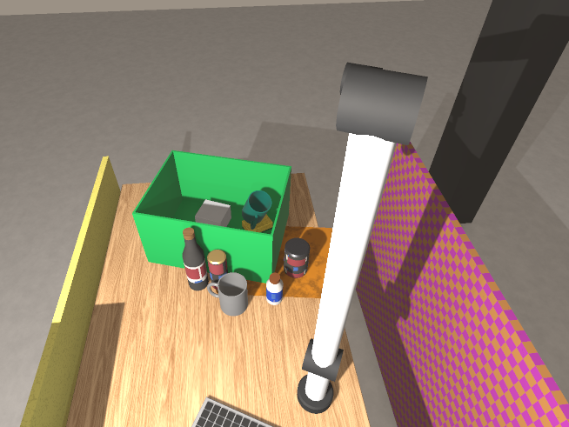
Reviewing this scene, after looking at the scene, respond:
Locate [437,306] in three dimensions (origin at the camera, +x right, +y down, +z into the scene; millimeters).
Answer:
(449, 274, 1211)

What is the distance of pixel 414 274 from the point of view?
1.35m

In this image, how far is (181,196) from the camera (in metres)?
1.44

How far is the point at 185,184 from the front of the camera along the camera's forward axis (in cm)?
139.7

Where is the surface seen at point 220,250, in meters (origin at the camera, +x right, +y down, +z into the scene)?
(-0.182, 0.103, 1.128)

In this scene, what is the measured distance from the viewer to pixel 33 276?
6.642 feet

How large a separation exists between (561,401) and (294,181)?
1023 millimetres

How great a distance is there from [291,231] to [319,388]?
1.884ft

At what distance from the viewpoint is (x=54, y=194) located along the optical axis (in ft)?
8.06

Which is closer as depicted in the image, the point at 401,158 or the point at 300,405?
the point at 300,405

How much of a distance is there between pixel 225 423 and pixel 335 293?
0.52 metres

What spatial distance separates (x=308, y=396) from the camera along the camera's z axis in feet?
3.12

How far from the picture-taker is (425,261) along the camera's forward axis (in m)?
1.26

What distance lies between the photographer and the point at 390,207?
1.51 metres

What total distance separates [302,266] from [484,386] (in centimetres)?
54.0

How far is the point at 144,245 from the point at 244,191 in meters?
0.38

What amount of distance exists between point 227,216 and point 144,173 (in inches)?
59.16

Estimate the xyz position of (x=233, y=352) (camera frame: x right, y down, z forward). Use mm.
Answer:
(-136, 368, 1057)

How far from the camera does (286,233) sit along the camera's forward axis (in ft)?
4.46
